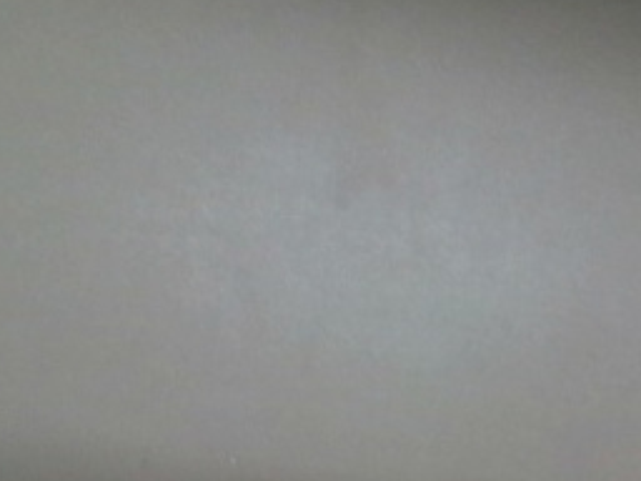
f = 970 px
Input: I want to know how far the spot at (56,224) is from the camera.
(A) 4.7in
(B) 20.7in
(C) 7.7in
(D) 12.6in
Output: B
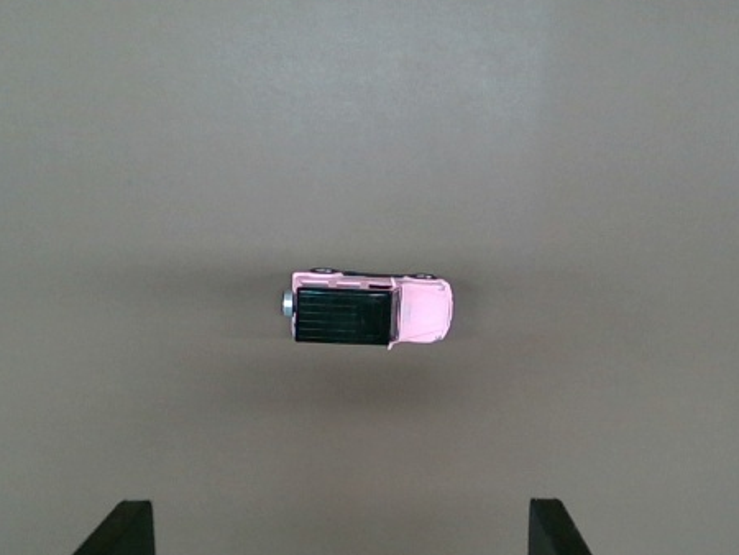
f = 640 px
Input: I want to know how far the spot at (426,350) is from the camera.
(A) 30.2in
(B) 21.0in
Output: B
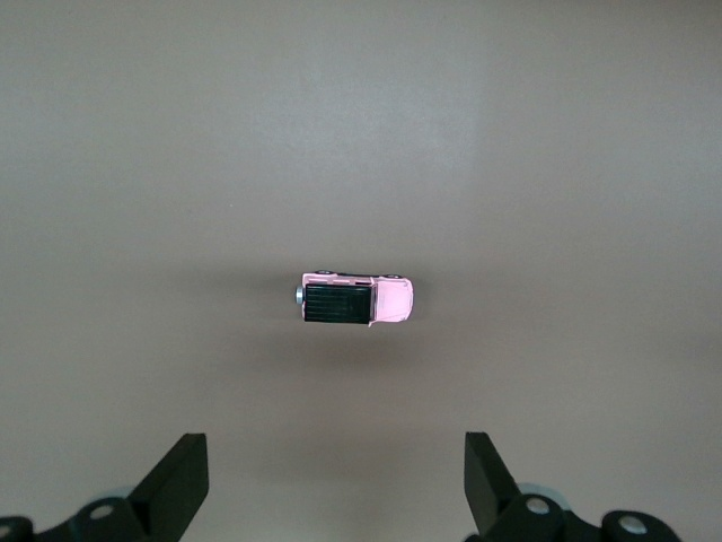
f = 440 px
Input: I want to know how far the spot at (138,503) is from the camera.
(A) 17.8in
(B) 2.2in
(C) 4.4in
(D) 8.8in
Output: C
